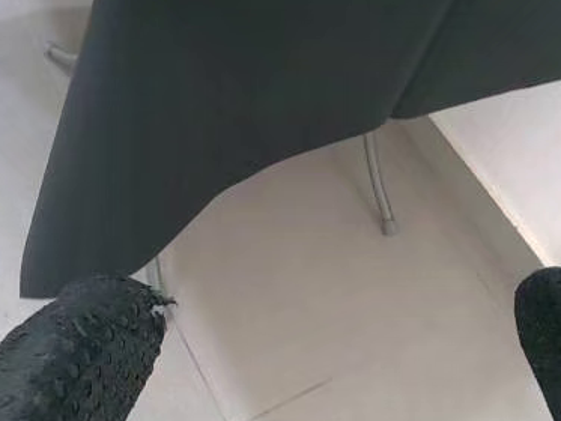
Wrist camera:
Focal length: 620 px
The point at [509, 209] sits 120.4 centimeters from the camera.
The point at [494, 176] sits 122.3 centimeters from the camera.
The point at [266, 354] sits 94.2 centimeters from the camera.
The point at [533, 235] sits 117.6 centimeters from the camera.
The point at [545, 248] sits 116.1 centimeters from the camera.
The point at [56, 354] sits 7.0 centimeters from the camera.
